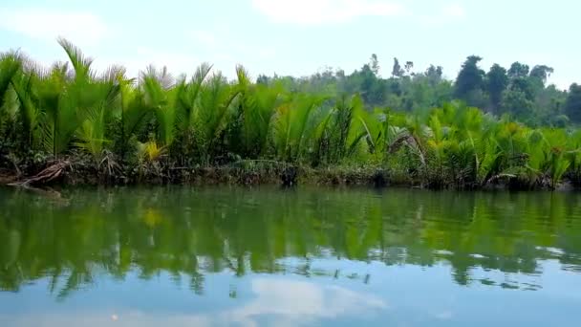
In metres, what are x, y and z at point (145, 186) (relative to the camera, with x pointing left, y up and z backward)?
(2.59, -0.42, -10.83)

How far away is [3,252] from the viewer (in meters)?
4.78

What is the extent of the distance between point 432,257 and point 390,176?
8346 mm

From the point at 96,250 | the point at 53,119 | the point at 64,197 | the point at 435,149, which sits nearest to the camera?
the point at 96,250

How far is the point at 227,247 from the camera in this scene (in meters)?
5.45

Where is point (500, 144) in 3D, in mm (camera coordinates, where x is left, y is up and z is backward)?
(-4998, 444, -14445)

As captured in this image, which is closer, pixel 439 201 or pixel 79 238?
pixel 79 238

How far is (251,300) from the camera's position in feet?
12.8

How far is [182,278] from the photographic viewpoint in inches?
169

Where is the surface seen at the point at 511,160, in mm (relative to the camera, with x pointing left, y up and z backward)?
(-5322, 80, -14586)

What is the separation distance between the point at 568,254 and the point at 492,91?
131ft

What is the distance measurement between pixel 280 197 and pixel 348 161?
3.89 m

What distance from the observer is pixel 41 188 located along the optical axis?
9.55 meters

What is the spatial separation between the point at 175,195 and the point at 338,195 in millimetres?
3068

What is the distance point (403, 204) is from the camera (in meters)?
10.0

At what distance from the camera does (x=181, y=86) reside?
1134cm

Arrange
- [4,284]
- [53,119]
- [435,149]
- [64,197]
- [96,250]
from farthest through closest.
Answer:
[435,149], [53,119], [64,197], [96,250], [4,284]

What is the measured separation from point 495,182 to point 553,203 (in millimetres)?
3087

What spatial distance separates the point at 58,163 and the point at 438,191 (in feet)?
25.4

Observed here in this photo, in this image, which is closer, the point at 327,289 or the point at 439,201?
the point at 327,289

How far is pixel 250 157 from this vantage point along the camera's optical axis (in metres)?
12.6

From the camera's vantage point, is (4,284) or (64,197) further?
(64,197)

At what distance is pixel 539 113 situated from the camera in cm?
3703
